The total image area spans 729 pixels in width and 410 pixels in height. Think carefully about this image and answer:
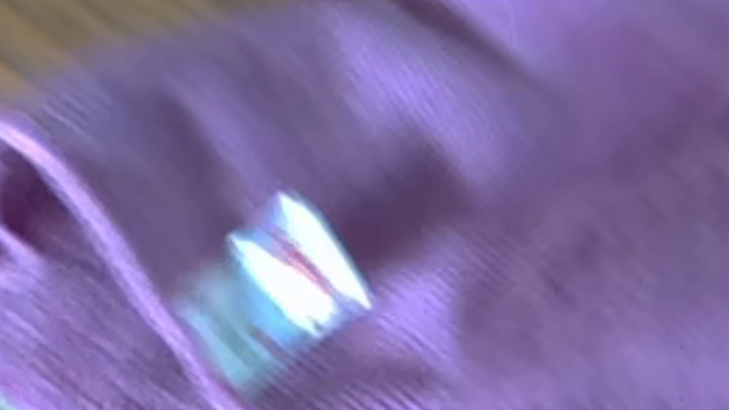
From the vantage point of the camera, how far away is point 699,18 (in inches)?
8.68

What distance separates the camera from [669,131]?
0.215 meters

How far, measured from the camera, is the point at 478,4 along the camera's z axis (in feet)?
0.730

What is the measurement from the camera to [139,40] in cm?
23.7

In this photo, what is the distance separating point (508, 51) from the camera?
0.221 m

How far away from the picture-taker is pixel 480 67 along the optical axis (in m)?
0.217

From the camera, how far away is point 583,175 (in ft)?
0.695

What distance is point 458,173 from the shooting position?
0.688 ft

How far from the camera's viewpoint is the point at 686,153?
21.1 centimetres
